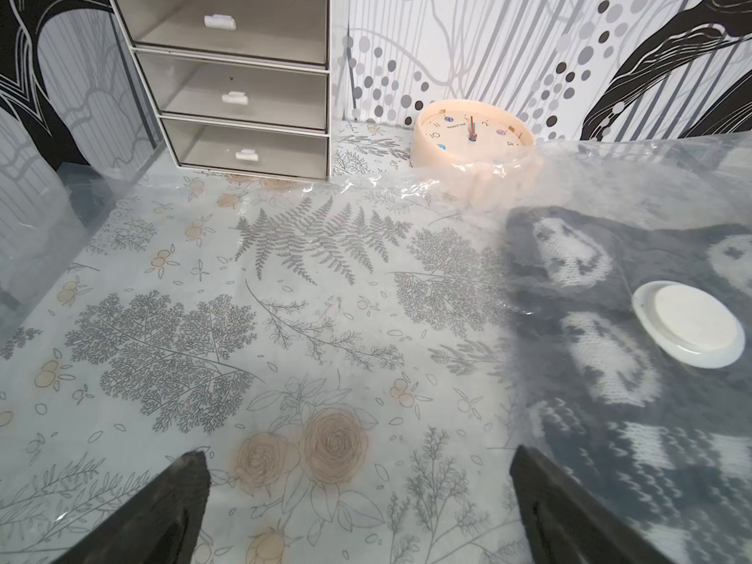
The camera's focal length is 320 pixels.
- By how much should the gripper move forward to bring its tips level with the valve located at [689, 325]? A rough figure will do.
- 13 centimeters.
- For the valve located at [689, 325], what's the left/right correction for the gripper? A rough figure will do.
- 25 centimeters right.
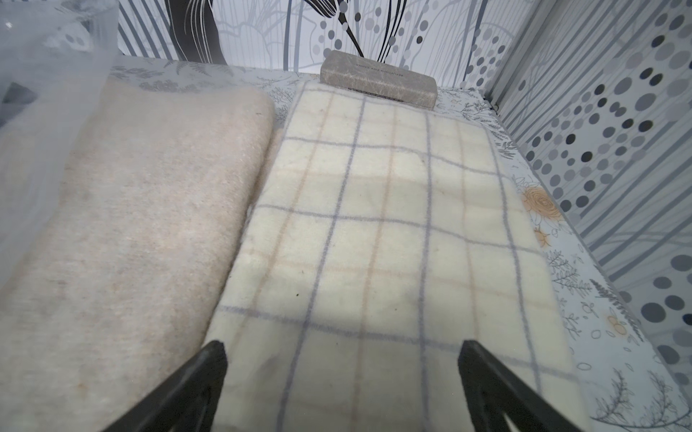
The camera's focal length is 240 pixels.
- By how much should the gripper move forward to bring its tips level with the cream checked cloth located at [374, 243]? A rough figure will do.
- 7 centimeters.
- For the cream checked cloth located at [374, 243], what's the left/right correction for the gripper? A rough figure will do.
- 2 centimeters right.
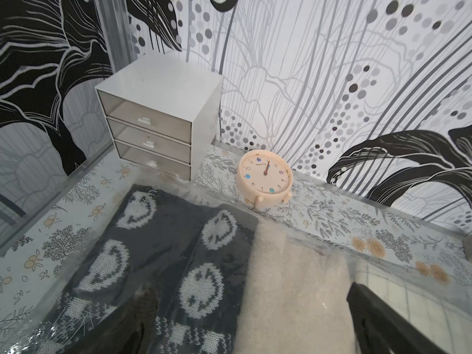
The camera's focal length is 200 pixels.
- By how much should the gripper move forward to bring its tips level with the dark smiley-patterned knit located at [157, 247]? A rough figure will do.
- 19 centimeters.
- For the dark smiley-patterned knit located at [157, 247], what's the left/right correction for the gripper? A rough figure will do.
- 15 centimeters left.
